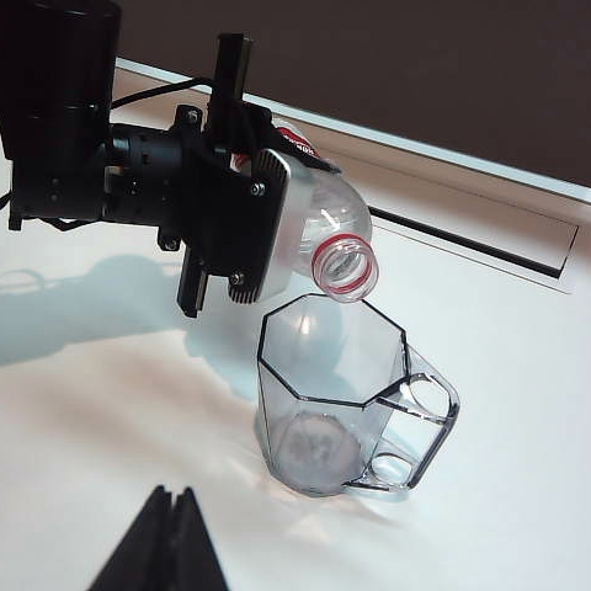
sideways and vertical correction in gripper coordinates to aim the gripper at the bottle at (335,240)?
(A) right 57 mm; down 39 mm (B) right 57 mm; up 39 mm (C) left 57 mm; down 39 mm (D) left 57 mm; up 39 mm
(A)
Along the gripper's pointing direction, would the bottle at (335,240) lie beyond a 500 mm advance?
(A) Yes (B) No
(B)
